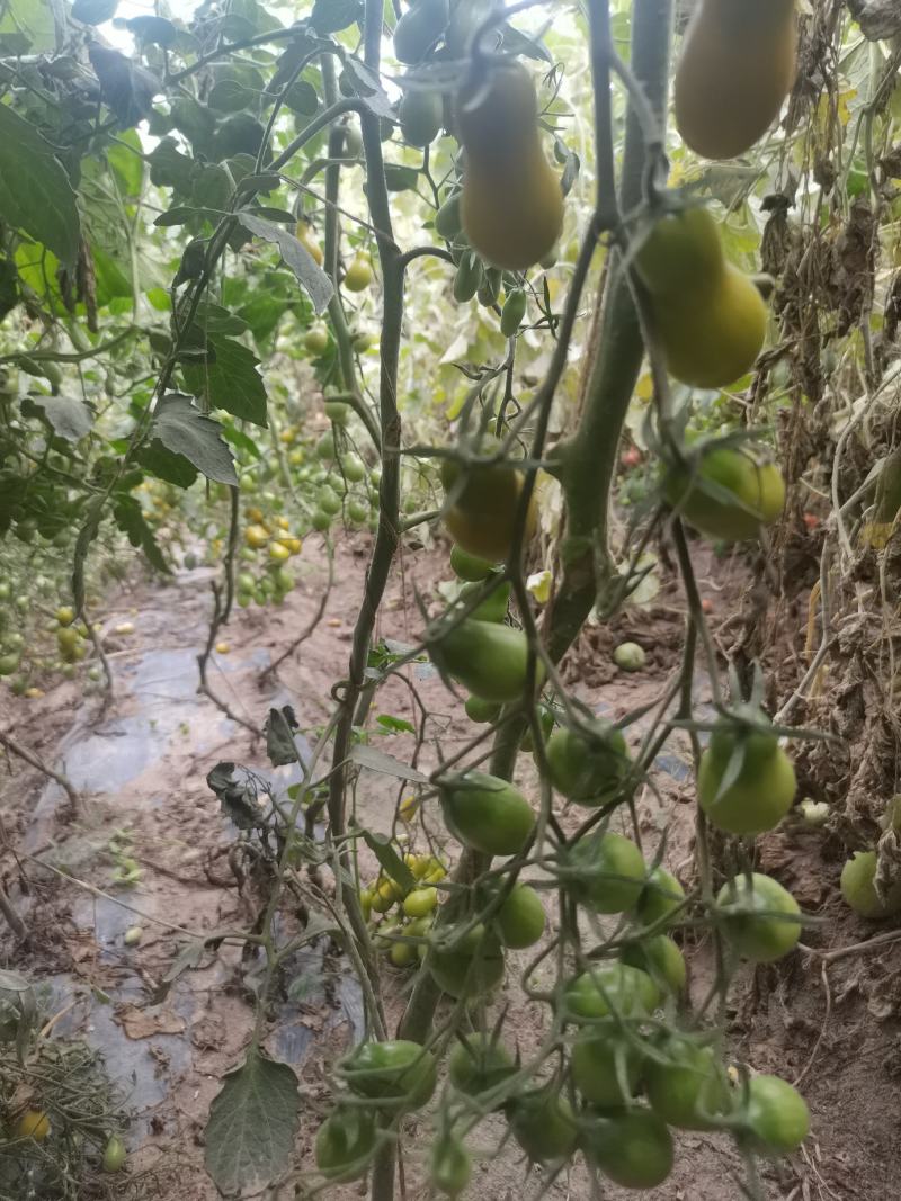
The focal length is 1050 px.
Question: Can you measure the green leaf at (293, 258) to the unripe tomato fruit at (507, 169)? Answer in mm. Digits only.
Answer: 213

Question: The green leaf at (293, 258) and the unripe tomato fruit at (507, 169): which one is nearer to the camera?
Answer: unripe tomato fruit

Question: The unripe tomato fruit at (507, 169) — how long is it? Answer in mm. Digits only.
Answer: 45

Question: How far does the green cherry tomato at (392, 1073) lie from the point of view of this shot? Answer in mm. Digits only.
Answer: 288

